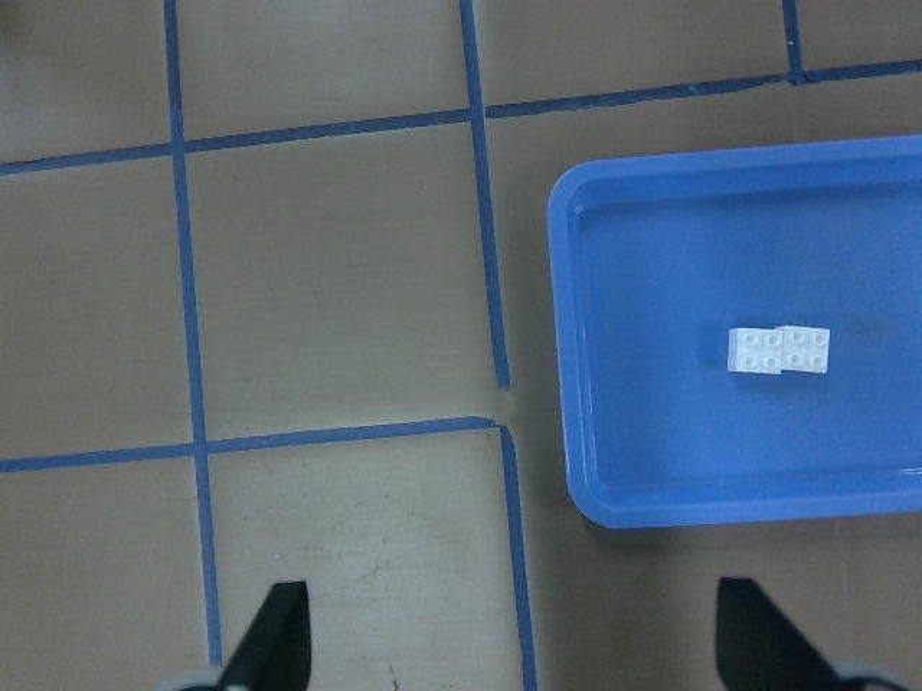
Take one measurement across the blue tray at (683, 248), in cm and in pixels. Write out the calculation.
Physical size: about 26.3 cm
Opposite edges: (733, 151), (757, 519)
Apparent size = sqrt((757 - 733)^2 + (519 - 151)^2) = 369 px
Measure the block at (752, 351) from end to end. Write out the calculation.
Physical size: about 3.7 cm
Opposite edges: (728, 351), (781, 351)
Apparent size = 781 - 728 = 53 px
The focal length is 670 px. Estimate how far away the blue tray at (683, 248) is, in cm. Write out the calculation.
Depth = focal length * physical size / apparent size = 670 * 26.3 / 369 = 47.8 cm
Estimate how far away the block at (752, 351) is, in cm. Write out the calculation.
Depth = focal length * physical size / apparent size = 670 * 3.7 / 53 = 46.8 cm
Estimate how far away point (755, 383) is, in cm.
50.3
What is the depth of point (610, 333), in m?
0.510
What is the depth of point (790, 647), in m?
0.116
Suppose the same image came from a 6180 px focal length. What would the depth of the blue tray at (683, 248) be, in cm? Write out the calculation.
Depth = focal length * physical size / apparent size = 6180 * 26.3 / 369 = 440.5 cm
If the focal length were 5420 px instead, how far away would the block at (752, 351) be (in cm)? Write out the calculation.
Depth = focal length * physical size / apparent size = 5420 * 3.7 / 53 = 378.4 cm
